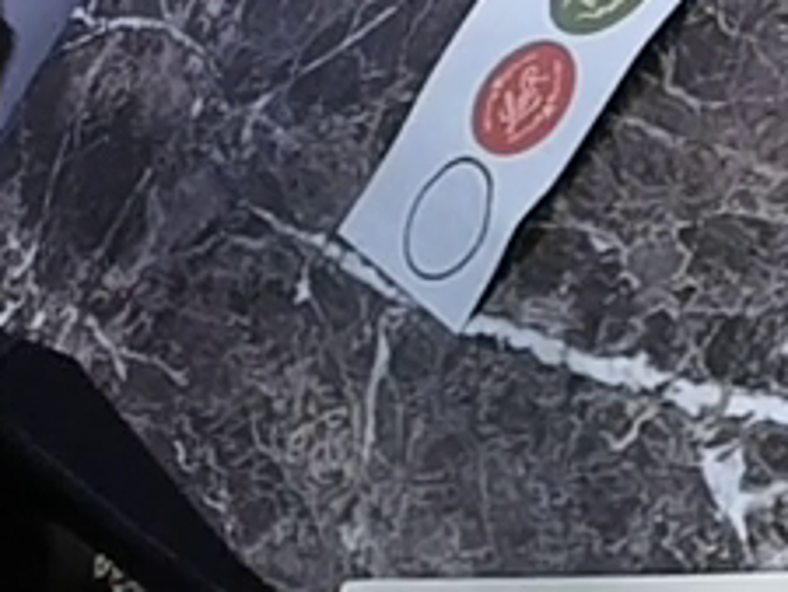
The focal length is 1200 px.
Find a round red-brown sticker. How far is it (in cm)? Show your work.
Pixel: (527, 96)
Edges: (479, 143), (568, 54)
Size in pixels = √((568 − 479)² + (143 − 54)²) = 126 px
Physical size ≈ 3.2 cm
Distance = focal length × physical size / size in pixels = 1200 × 3.2 / 126 = 30.5 cm
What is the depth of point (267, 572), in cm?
29.6
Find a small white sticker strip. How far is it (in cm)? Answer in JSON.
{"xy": [565, 15], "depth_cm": 29.7}
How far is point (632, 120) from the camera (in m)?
0.273
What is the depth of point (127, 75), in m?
0.474
